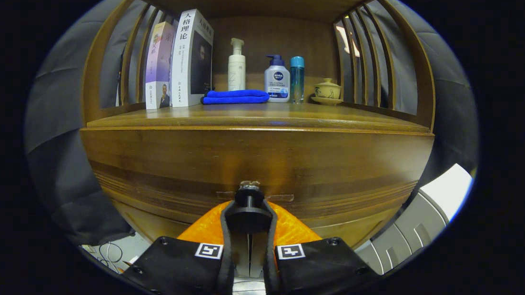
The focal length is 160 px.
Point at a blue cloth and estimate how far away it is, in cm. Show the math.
Location: (247, 96)
Edge pixels: (203, 97), (268, 96)
Size in the image = √((268 − 203)² + (97 − 96)²) = 65 px
Real size ≈ 15.0 cm
Distance = focal length × real size ÷ size in the image = 160 × 15.0 ÷ 65 = 36.9 cm
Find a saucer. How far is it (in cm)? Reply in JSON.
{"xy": [324, 100], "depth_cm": 38.9}
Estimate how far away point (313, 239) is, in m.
0.073
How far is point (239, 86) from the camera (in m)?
0.401
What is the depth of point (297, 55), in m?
0.442
